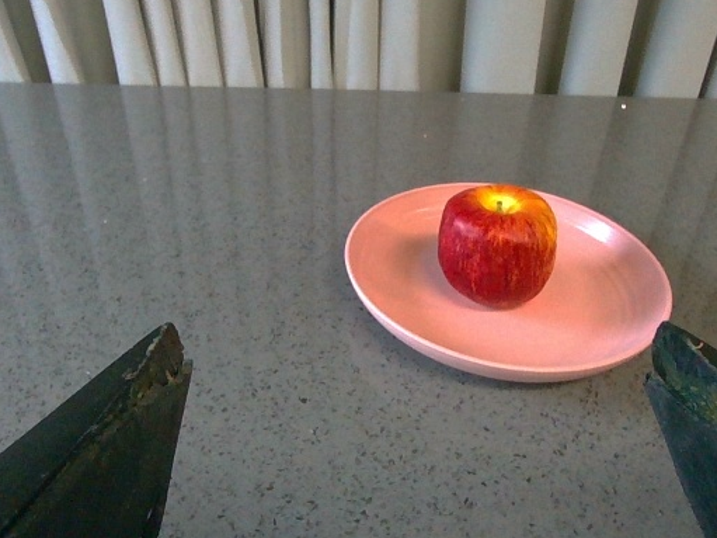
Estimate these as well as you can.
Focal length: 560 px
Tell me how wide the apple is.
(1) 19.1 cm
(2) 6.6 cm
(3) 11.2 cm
(2)
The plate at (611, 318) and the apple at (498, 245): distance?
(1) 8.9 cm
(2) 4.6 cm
(1)
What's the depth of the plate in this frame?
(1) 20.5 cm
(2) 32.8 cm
(2)
